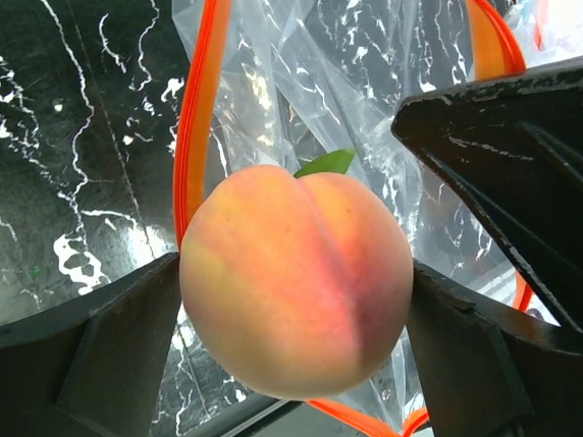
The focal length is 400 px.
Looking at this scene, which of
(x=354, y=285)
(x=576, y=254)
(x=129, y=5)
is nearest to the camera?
(x=576, y=254)

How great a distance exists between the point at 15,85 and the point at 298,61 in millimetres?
218

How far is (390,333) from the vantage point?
11.5 cm

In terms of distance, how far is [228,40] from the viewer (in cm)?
32.4

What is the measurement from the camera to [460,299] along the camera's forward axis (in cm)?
9.9

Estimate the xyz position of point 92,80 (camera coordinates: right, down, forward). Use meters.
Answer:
(-0.142, -0.098, 0.281)

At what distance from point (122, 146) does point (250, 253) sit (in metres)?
0.232

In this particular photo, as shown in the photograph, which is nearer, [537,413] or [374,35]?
[537,413]

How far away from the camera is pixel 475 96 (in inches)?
3.56

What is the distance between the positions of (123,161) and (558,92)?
285 millimetres

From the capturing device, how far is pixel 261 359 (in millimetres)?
107

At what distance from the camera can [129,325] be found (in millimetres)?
103

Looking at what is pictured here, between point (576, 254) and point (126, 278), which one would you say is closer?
point (576, 254)

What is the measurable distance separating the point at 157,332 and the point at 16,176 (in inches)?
8.40

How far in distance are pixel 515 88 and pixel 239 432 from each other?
0.392 meters

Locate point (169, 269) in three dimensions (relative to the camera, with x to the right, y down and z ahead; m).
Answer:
(-0.041, 0.017, 0.134)

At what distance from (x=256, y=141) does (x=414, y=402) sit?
0.373m

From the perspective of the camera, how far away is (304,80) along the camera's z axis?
363 millimetres

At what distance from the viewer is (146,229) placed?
0.314m

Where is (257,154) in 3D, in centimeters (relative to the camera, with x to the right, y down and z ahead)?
(-3.0, -5.7, 35.1)

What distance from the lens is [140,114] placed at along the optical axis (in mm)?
299

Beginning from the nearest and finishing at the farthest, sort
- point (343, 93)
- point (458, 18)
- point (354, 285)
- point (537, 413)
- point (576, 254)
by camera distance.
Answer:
1. point (537, 413)
2. point (576, 254)
3. point (354, 285)
4. point (343, 93)
5. point (458, 18)
